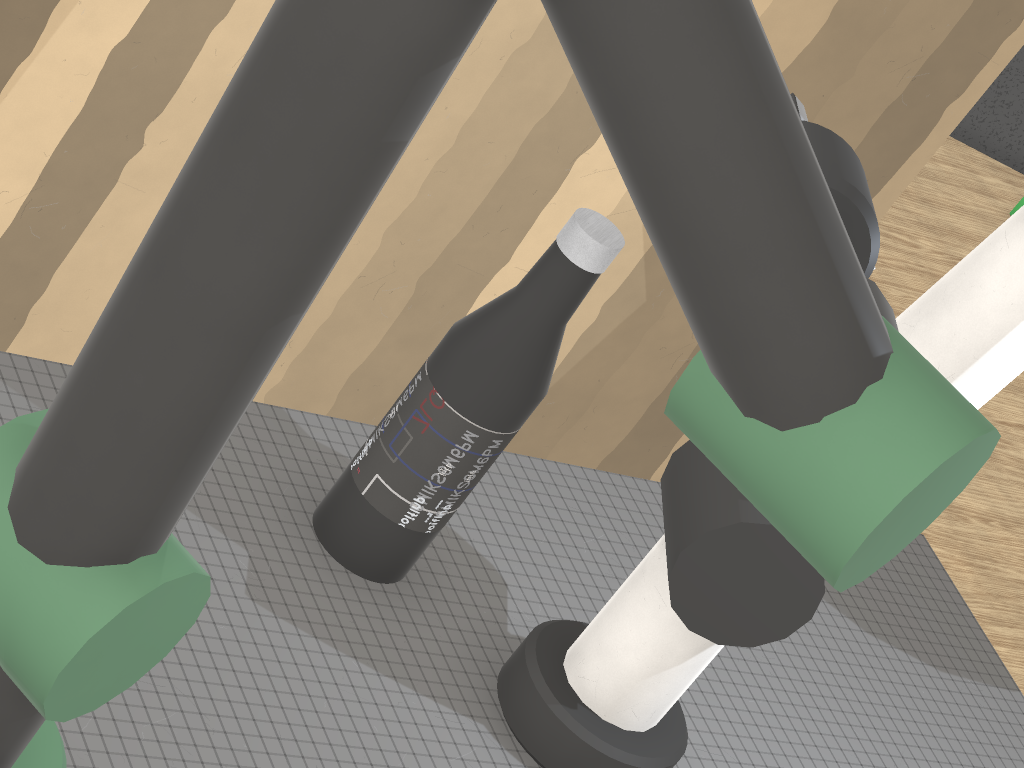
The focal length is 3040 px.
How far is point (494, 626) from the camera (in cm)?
163.9
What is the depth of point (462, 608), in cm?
163.4
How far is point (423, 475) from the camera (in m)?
1.565
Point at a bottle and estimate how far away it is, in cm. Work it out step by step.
Pixel: (460, 410)
Edge pixels: (343, 566), (606, 218)
Apparent span = √((606 − 343)² + (566 − 218)²) = 436 px
Actual span ≈ 23.6 cm
Depth = focal length × actual span ÷ apparent span = 3040 × 23.6 ÷ 436 = 164.6 cm
